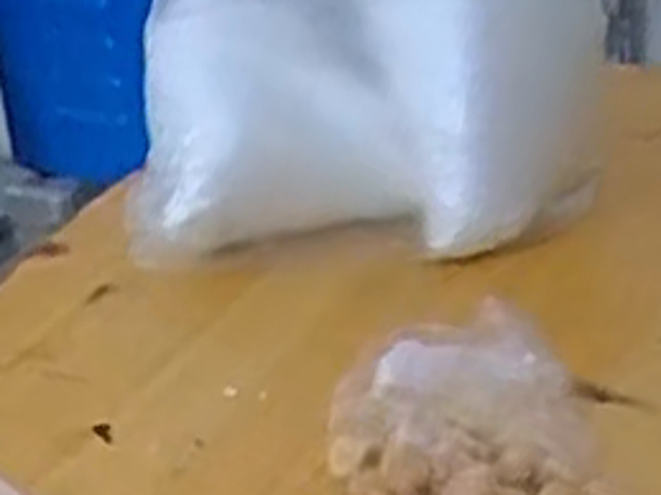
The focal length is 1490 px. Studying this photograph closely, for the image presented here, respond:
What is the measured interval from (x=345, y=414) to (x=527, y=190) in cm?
23.3

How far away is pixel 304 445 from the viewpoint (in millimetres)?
618

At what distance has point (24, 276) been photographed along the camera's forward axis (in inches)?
31.72

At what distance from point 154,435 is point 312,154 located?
19.7cm

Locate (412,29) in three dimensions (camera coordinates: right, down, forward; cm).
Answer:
(4.2, -11.2, 77.2)

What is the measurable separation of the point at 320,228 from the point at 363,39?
102 millimetres

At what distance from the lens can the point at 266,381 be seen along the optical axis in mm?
660

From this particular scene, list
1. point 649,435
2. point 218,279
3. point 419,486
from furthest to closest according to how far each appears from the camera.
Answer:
1. point 218,279
2. point 649,435
3. point 419,486

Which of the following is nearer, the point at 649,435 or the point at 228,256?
the point at 649,435

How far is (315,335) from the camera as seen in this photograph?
67.8cm

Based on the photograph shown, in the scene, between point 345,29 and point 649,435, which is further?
point 345,29

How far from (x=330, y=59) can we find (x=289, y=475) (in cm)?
26.2

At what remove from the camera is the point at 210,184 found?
0.768 metres

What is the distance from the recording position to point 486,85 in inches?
30.14

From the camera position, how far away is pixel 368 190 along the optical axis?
0.788 m

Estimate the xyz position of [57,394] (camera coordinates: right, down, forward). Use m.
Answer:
(-0.127, 0.068, 0.690)

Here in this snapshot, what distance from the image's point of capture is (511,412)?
520mm

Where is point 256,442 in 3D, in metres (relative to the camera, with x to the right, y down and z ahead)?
(-0.032, 0.083, 0.632)

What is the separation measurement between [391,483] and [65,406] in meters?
0.179

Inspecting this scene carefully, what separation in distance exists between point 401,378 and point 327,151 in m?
0.270

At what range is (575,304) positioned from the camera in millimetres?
698

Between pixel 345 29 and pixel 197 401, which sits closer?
pixel 197 401

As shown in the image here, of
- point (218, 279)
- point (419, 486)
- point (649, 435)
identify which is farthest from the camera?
point (218, 279)
